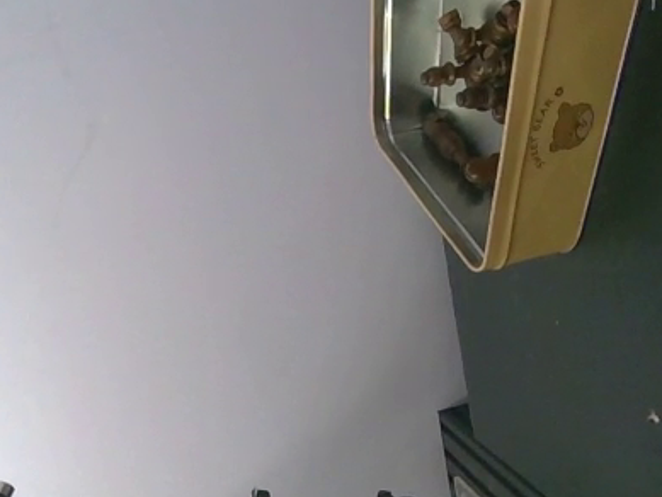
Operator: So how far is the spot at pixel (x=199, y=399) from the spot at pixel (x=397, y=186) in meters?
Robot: 0.274
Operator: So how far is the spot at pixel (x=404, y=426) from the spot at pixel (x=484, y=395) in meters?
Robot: 0.134
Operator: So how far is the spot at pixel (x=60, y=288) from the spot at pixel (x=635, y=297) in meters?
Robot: 0.460
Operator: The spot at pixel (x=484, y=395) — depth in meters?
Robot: 0.559
